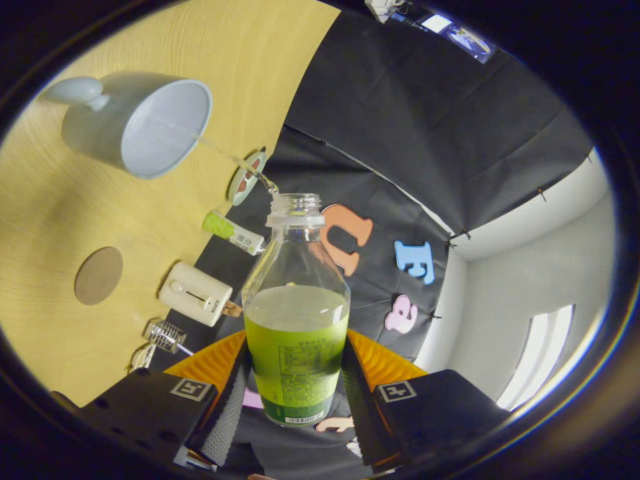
* **closer one (the spot at pixel 325,304, the spot at pixel 371,393):** The spot at pixel 371,393.
* **the spot at pixel 453,340 observed depth:** 1.600 meters.
* **depth at the spot at pixel 278,346:** 0.094 meters.
* **depth reading for the spot at pixel 451,323:** 1.603 meters.
